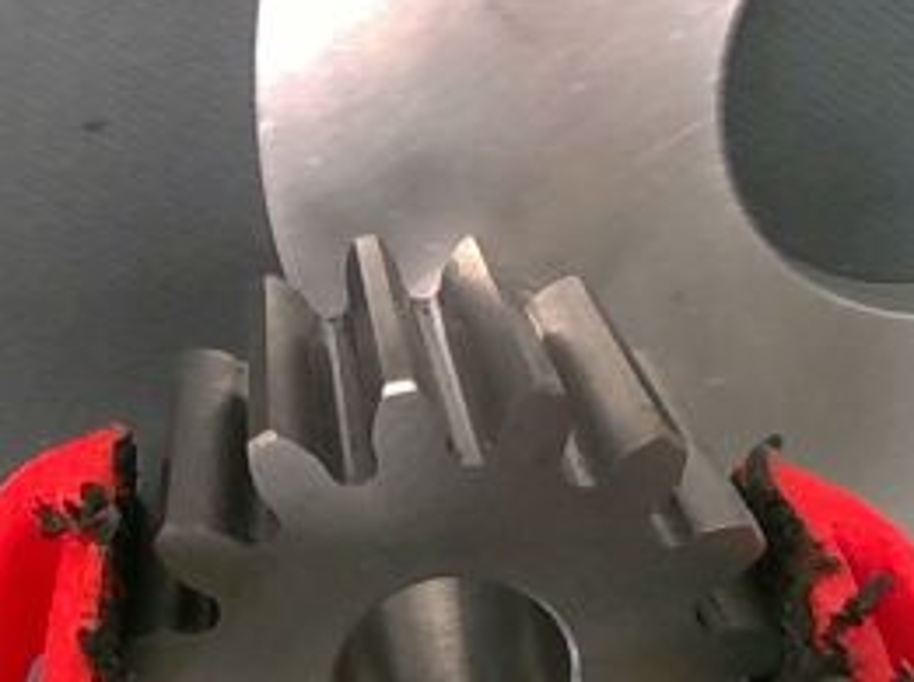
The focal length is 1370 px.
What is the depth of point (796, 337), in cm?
13.9
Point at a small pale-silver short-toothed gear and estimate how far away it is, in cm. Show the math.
Location: (460, 613)
Endpoints: (156, 540), (771, 639)
Size in pixels = √((771 − 156)² + (639 − 540)²) = 623 px
Actual size ≈ 3.9 cm
Distance = focal length × actual size ÷ size in pixels = 1370 × 3.9 ÷ 623 = 8.6 cm
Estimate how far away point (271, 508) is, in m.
0.08
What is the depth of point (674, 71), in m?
0.13
